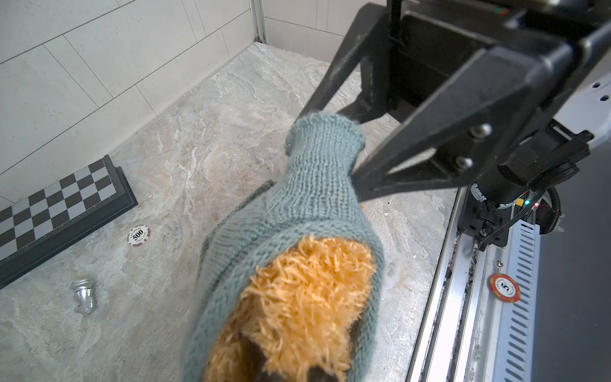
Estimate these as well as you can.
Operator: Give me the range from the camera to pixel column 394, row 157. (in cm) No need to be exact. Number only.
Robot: 9
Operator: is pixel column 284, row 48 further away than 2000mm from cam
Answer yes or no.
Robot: no
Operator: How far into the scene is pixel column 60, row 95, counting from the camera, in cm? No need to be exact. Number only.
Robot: 42
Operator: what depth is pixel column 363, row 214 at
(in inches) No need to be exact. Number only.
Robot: 4
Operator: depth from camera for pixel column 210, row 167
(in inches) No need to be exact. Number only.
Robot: 19
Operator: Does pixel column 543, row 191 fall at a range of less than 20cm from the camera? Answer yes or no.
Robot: no
